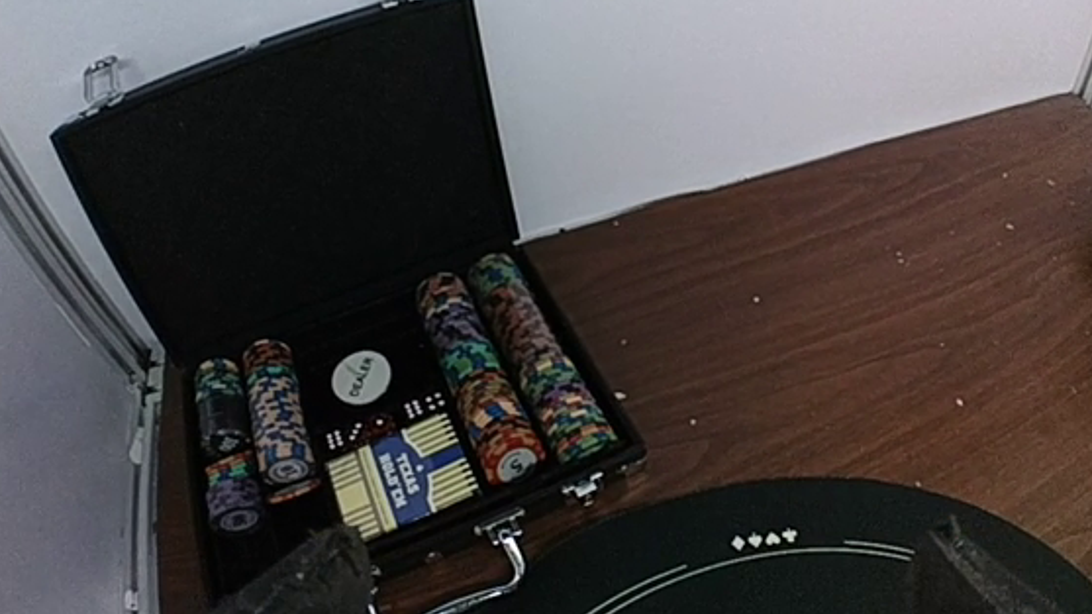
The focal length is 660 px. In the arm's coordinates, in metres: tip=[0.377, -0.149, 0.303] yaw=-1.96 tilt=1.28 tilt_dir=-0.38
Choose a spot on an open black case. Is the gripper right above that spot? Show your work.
Open black case: pixel (283, 179)
Spot straight below the gripper: below the picture
Offset right in the picture ≈ -0.247 m
Offset up in the picture ≈ 0.289 m
Picture right, in the arm's axes = (cos(yaw), sin(yaw)) = (cos(-1.96), sin(-1.96)) = (-0.379, -0.925)
Picture up, in the arm's axes = (-sin(yaw), cos(yaw)) = (0.925, -0.379)
Move = offset right × picture right + offset up × picture up = -0.247 × (-0.379, -0.925) + 0.289 × (0.925, -0.379) = (0.361, 0.119) m
Goal = tip + move = (0.377, -0.149) + (0.361, 0.119) = (0.738, -0.030) m
Length of the move = √(0.361² + 0.119²) = 0.380 m
Lined up (within 0.02 m)? 0.380 ≥ 0.02, so no
